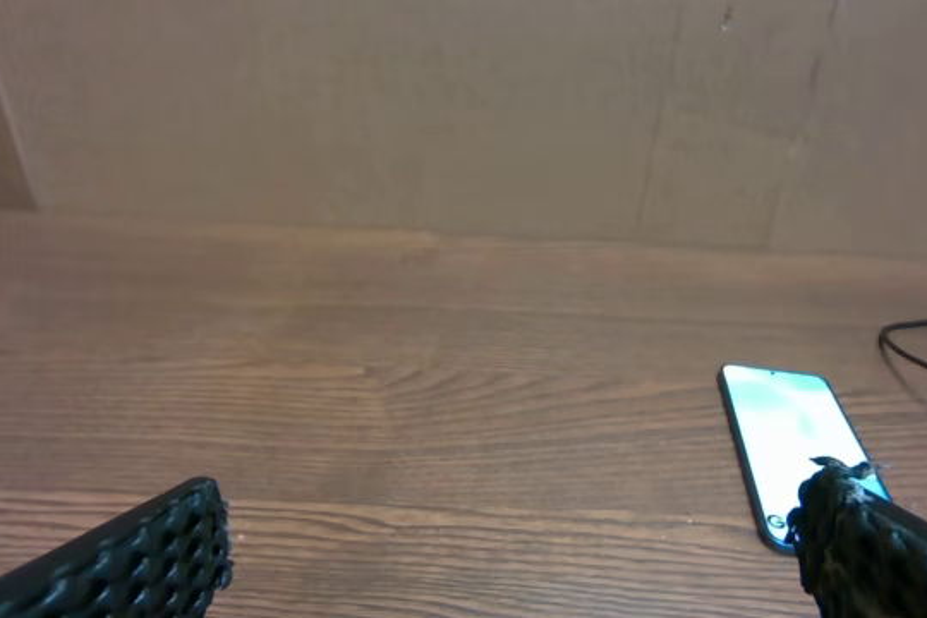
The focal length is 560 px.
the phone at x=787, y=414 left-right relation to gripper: right
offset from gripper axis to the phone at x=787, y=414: right 7.6 in, down 5.9 in
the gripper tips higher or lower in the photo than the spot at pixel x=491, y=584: higher
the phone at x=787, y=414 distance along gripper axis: 9.0 in
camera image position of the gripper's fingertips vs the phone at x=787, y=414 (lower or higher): lower
